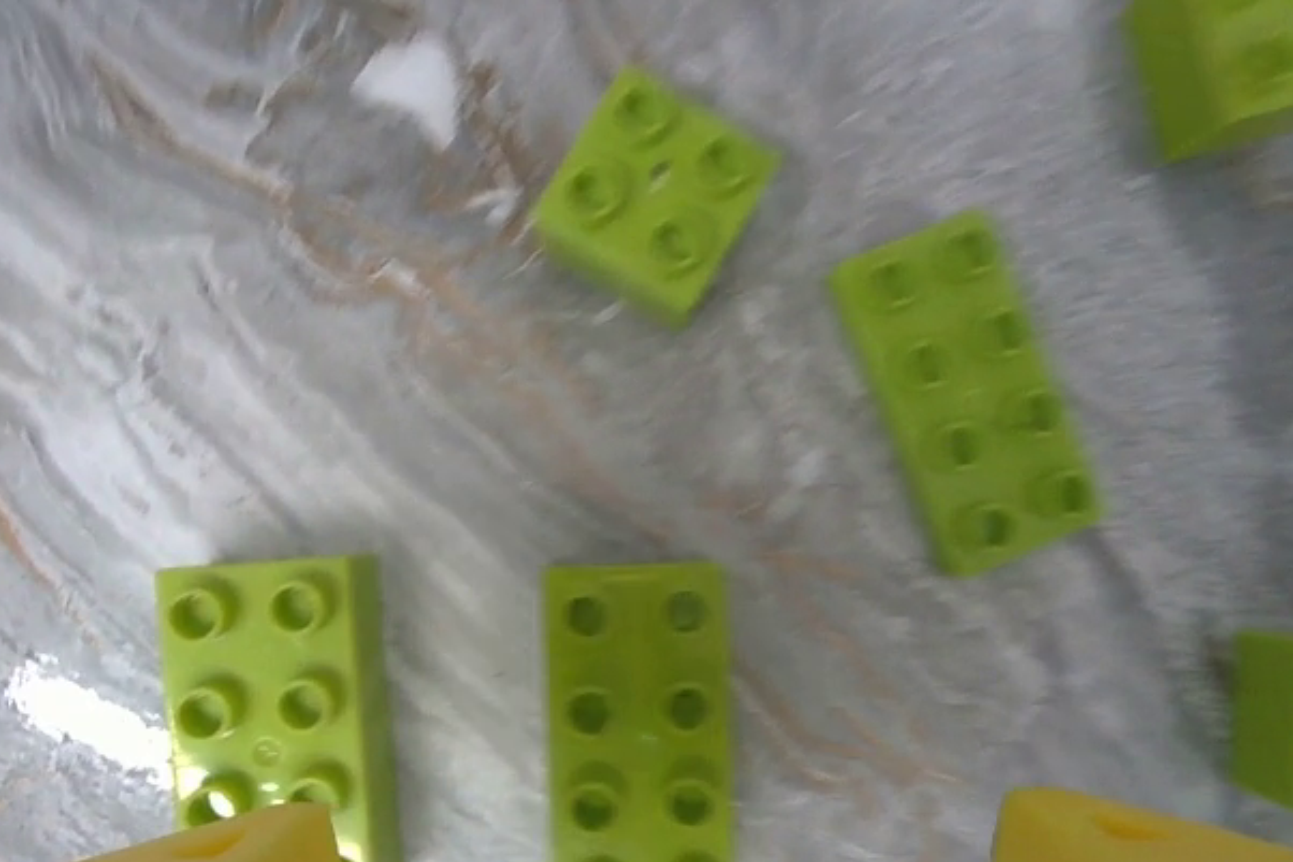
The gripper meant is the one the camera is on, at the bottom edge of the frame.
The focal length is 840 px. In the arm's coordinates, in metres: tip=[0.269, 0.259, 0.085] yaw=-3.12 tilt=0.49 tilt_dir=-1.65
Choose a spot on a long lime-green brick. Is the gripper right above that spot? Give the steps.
Long lime-green brick: at (638, 744)
Going straight down, the gripper lands at: (648, 741)
Error right in the picture ≈ -0.002 m
Error up in the picture ≈ 0.000 m
Picture right, in the arm's axes = (cos(yaw), sin(yaw)) = (cos(-3.12), sin(-3.12)) = (-1.000, -0.022)
Picture up, in the arm's axes = (-sin(yaw), cos(yaw)) = (0.022, -1.000)
Move = error right × picture right + error up × picture up = -0.002 × (-1.000, -0.022) + 0.000 × (0.022, -1.000) = (0.002, 0.000) m
New position = tip + move = (0.269, 0.259) + (0.002, 0.000) = (0.271, 0.259) m
Distance to move = √(0.002² + 0.000²) = 0.002 m
Lined up (within 0.02 m)? 0.002 < 0.02, so yes
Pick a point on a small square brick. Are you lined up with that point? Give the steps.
Small square brick: at (654, 194)
Going straight down, the gripper lands at: (648, 741)
Error right in the picture ≈ 0.002 m
Error up in the picture ≈ 0.093 m
Picture right, in the arm's axes = (cos(yaw), sin(yaw)) = (cos(-3.12), sin(-3.12)) = (-1.000, -0.022)
Picture up, in the arm's axes = (-sin(yaw), cos(yaw)) = (0.022, -1.000)
Move = error right × picture right + error up × picture up = 0.002 × (-1.000, -0.022) + 0.093 × (0.022, -1.000) = (0.000, -0.093) m
New position = tip + move = (0.269, 0.259) + (0.000, -0.093) = (0.269, 0.166) m
Distance to move = √(0.000² + (-0.093)²) = 0.093 m
Lined up (within 0.02 m)? 0.093 ≥ 0.02, so no
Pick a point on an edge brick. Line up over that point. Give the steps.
Edge brick: at (1289, 721)
Going straight down, the gripper lands at: (648, 741)
Error right in the picture ≈ 0.119 m
Error up in the picture ≈ -0.002 m
Picture right, in the arm's axes = (cos(yaw), sin(yaw)) = (cos(-3.12), sin(-3.12)) = (-1.000, -0.022)
Picture up, in the arm's axes = (-sin(yaw), cos(yaw)) = (0.022, -1.000)
Move = error right × picture right + error up × picture up = 0.119 × (-1.000, -0.022) + (-0.002) × (0.022, -1.000) = (-0.119, -0.001) m
New position = tip + move = (0.269, 0.259) + (-0.119, -0.001) = (0.150, 0.258) m
Distance to move = √((-0.119)² + (-0.001)²) = 0.119 m
Lined up before moving (within 0.02 m)? 0.119 ≥ 0.02, so no
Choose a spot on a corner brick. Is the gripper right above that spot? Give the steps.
Corner brick: at (1231, 65)
Going straight down, the gripper lands at: (648, 741)
Error right in the picture ≈ 0.107 m
Error up in the picture ≈ 0.117 m
Picture right, in the arm's axes = (cos(yaw), sin(yaw)) = (cos(-3.12), sin(-3.12)) = (-1.000, -0.022)
Picture up, in the arm's axes = (-sin(yaw), cos(yaw)) = (0.022, -1.000)
Move = error right × picture right + error up × picture up = 0.107 × (-1.000, -0.022) + 0.117 × (0.022, -1.000) = (-0.104, -0.119) m
New position = tip + move = (0.269, 0.259) + (-0.104, -0.119) = (0.165, 0.140) m
Distance to move = √((-0.104)² + (-0.119)²) = 0.158 m
Lined up (within 0.02 m)? 0.158 ≥ 0.02, so no
